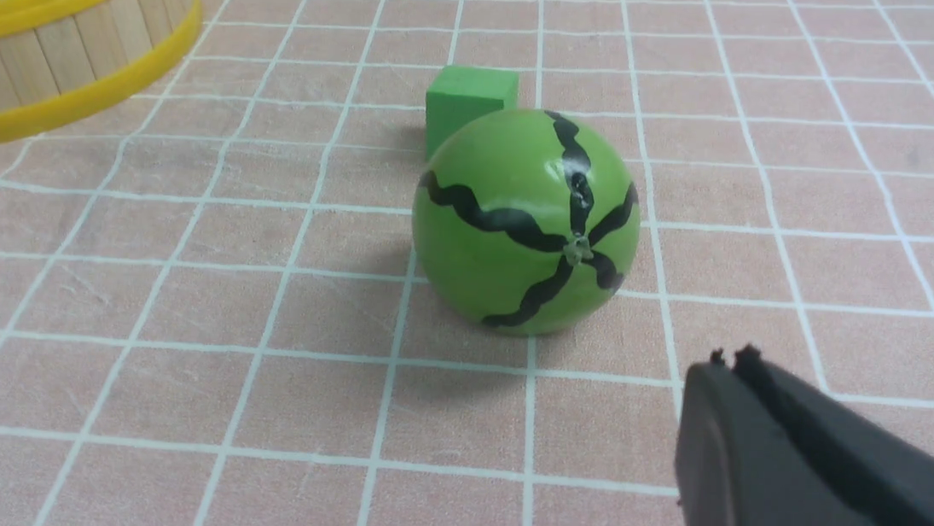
(1) Looking at this photo, what's the depth of the watermelon?
Solution: 239 millimeters
(2) How much jaw opening does the watermelon require?
Solution: 75 millimeters
